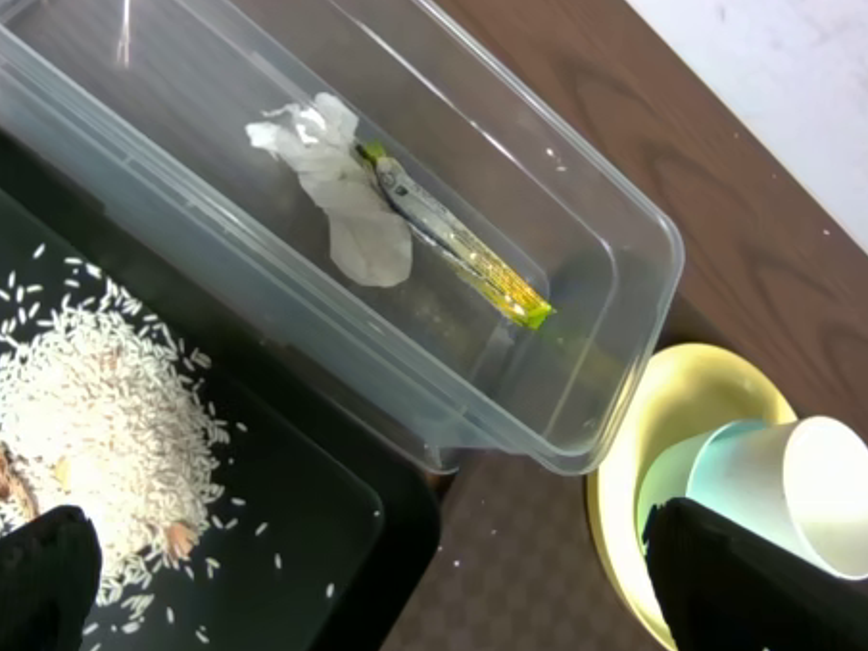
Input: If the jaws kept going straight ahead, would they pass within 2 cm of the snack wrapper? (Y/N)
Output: N
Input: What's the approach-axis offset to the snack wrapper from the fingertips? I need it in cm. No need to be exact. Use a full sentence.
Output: The gripper's remaining advance to be level with the snack wrapper is 22 cm.
